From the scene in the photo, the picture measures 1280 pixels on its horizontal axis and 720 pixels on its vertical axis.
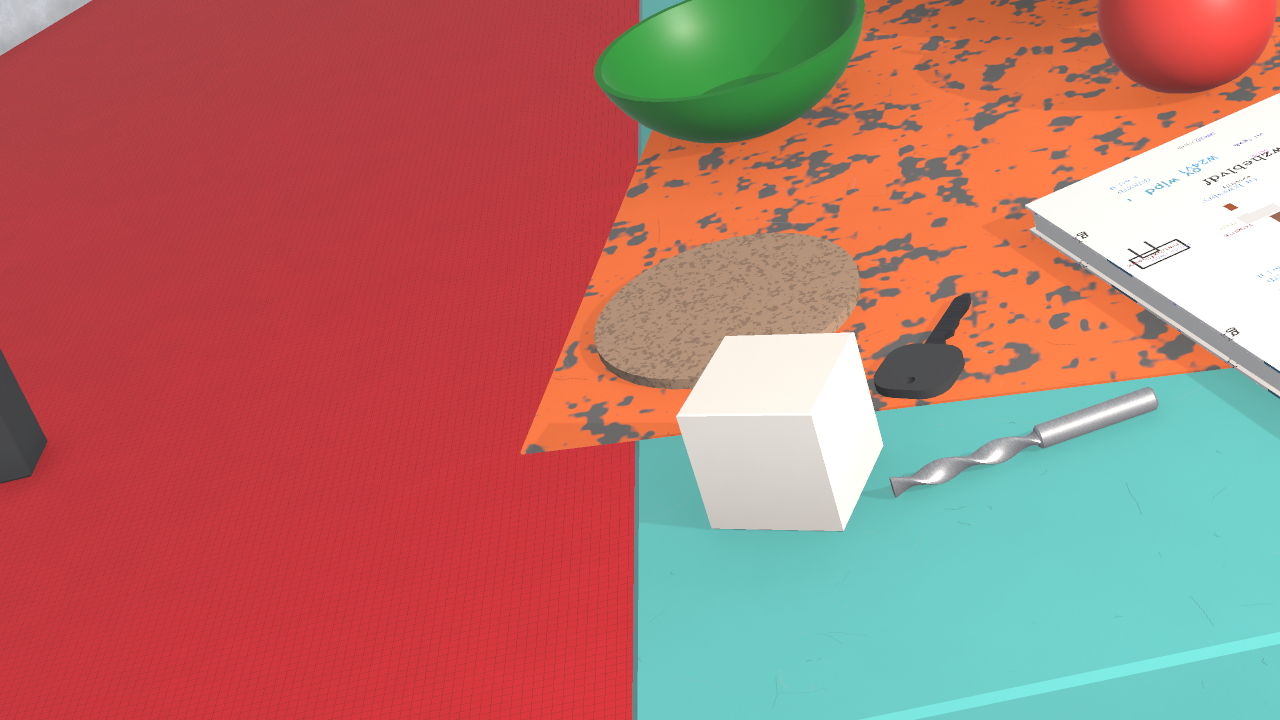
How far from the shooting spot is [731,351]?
1.955 ft

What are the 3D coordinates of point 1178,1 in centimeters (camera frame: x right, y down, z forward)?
(19.2, -12.8, 70.9)

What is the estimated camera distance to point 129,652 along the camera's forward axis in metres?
1.841

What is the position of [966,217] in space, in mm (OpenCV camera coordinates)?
(117, -51, 713)

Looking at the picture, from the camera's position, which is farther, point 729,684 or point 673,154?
point 673,154

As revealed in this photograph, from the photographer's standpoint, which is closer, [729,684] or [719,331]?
[729,684]

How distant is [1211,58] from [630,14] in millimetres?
2233

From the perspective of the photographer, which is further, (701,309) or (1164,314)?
(701,309)

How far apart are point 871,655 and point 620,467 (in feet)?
4.445

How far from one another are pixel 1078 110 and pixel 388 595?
45.59 inches

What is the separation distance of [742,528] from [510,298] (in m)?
1.662

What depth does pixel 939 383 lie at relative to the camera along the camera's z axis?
62.0 centimetres

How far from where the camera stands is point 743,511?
23.06 inches

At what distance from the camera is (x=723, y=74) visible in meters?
0.868

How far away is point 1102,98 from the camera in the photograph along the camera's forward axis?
76.3 centimetres

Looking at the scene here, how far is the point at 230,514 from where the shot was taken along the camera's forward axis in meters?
2.003

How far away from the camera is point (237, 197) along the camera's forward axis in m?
2.719
